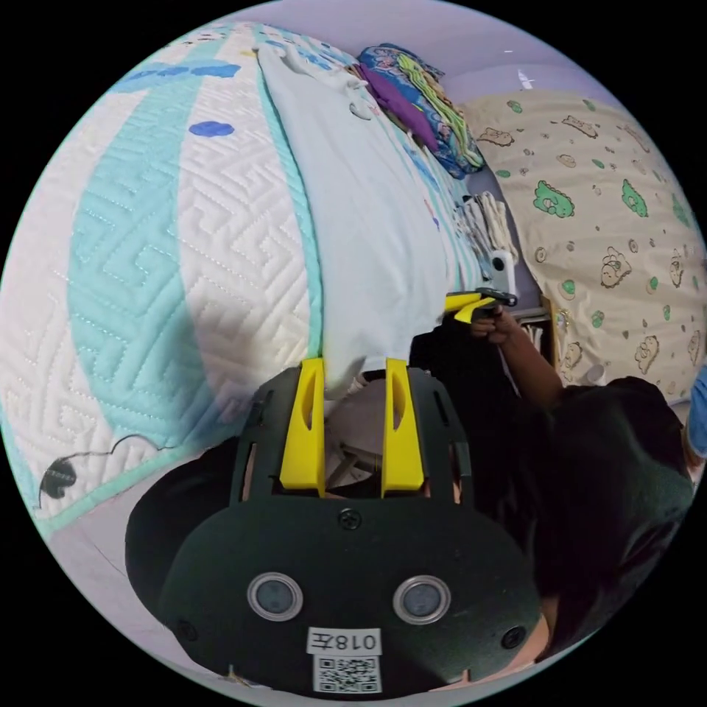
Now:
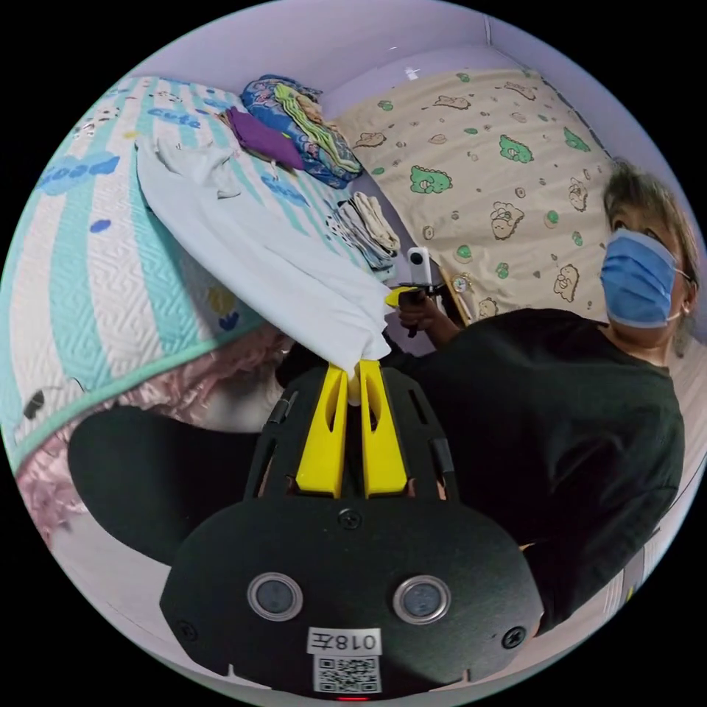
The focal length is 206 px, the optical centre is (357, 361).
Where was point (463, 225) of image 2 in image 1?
[575, 259]
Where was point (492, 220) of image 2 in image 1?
[603, 265]
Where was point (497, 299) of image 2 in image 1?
[584, 346]
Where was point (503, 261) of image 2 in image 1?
[600, 310]
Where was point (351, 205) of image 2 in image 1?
[477, 204]
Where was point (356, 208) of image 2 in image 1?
[482, 208]
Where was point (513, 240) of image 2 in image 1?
[615, 292]
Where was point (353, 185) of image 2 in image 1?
[469, 179]
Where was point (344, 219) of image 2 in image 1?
[467, 217]
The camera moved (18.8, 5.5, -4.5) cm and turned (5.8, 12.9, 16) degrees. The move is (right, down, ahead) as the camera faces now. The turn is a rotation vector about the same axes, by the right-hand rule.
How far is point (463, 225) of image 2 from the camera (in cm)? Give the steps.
In image 1: (575, 259)
Lens distortion: too large to triangulate
Depth ≈ 97.3 cm
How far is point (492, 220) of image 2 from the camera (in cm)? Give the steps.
In image 1: (603, 265)
Lens distortion: too large to triangulate
Depth ≈ 89.0 cm
